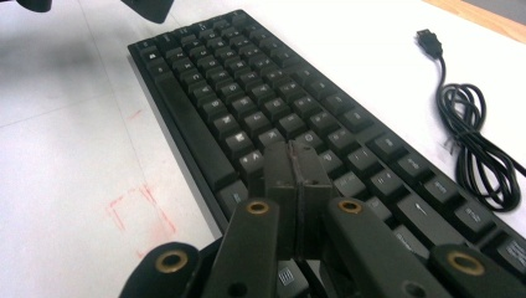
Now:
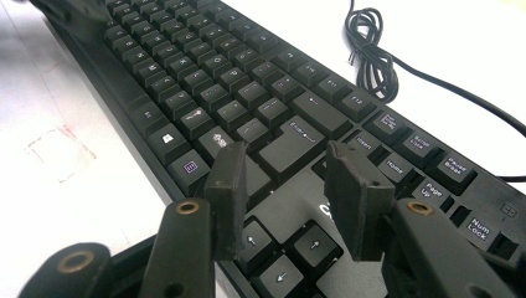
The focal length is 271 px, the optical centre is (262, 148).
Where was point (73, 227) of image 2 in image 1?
out of view
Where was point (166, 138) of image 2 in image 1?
hidden
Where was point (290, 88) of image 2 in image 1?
[393, 187]
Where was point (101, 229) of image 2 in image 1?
out of view
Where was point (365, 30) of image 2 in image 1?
[461, 108]
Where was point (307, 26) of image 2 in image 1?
[393, 94]
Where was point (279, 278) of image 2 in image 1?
out of view
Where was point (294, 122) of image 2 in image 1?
[400, 233]
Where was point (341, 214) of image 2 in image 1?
on the gripper
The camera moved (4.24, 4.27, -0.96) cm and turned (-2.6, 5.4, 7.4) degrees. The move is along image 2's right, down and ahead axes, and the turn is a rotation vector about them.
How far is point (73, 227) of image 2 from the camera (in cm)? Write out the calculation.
Same point in image 1: out of view, so can't triangulate
Estimated depth ≈ 13.9 cm
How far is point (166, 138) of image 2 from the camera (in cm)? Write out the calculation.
Same point in image 1: hidden, so can't triangulate
Estimated depth ≈ 14.8 cm
